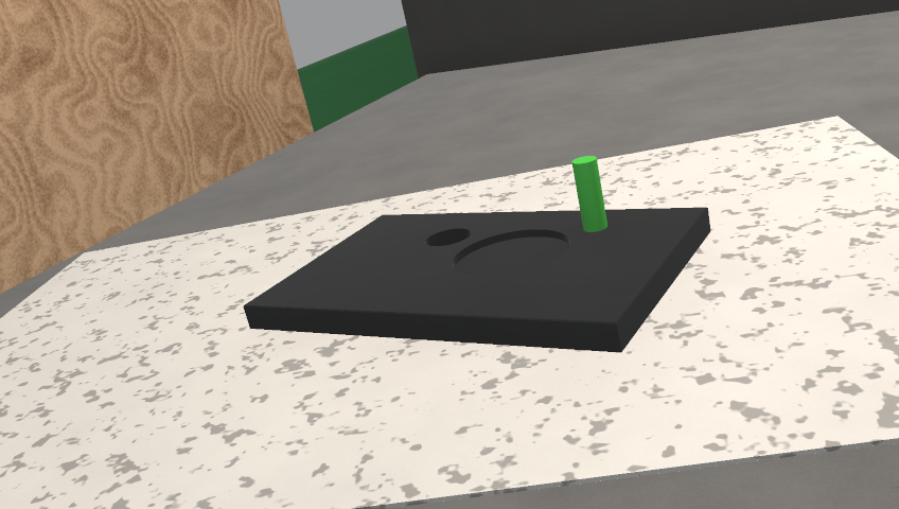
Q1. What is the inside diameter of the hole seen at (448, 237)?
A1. Around 2.2 cm

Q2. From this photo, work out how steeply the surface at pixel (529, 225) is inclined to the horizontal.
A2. Around 1 deg

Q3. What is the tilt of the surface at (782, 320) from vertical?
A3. Around 90 deg

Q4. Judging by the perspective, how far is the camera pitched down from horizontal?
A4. Around 20 deg

